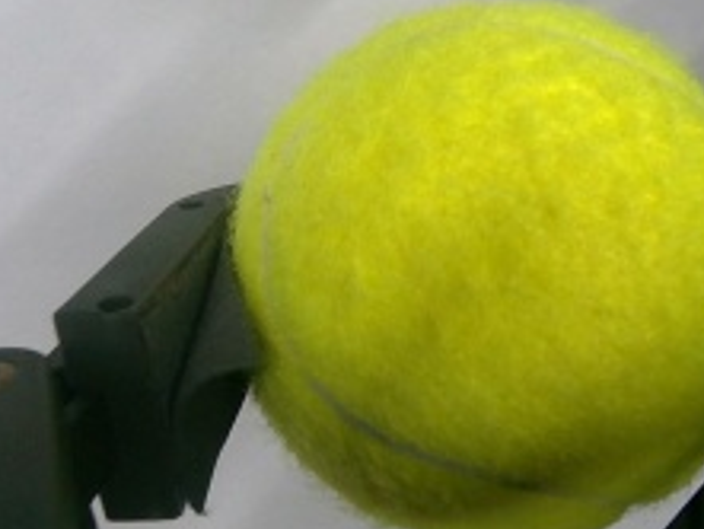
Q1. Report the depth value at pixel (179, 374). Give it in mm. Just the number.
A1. 81

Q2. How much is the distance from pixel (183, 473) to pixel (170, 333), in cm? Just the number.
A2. 1.6

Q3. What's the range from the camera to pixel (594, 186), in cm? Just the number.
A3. 6.0

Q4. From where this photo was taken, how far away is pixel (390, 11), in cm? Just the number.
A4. 16.8

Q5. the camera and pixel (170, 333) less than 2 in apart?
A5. no

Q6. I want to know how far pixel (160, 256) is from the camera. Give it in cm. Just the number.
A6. 8.7

